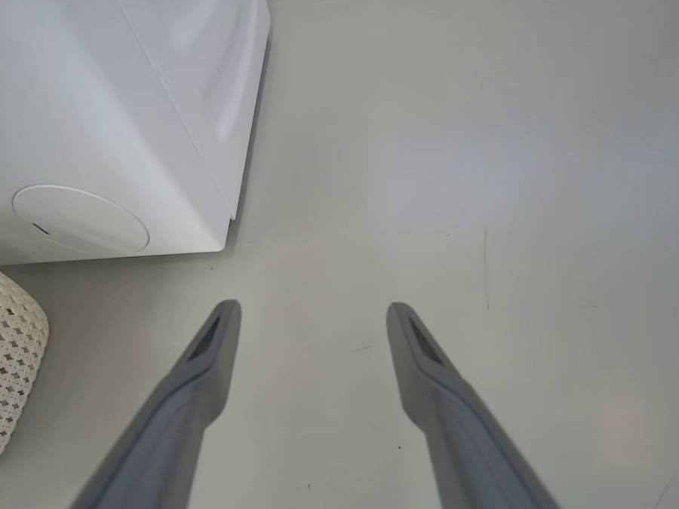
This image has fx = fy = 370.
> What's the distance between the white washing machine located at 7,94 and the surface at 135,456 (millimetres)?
~230 millimeters
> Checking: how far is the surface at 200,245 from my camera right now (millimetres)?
~321 millimeters
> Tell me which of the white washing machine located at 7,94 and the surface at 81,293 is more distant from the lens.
the surface at 81,293
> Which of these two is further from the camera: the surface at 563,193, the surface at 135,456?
the surface at 563,193
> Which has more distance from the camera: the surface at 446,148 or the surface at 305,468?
the surface at 446,148
